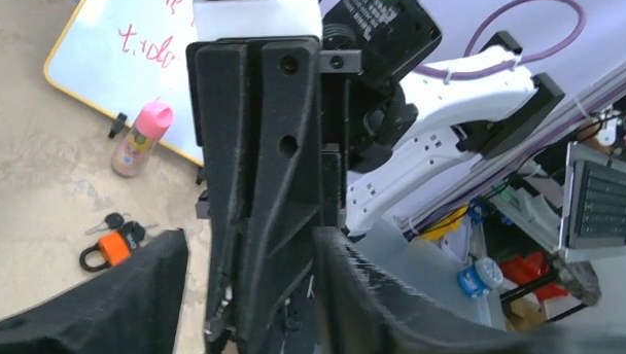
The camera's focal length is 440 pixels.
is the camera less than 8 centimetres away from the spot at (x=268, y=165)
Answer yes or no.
No.
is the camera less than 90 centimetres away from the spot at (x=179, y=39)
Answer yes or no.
Yes.
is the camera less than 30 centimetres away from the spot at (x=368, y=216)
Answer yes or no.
No.
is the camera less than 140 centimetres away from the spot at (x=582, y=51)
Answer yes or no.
Yes.
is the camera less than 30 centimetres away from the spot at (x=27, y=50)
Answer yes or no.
No.
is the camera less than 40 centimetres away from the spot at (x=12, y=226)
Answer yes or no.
No.
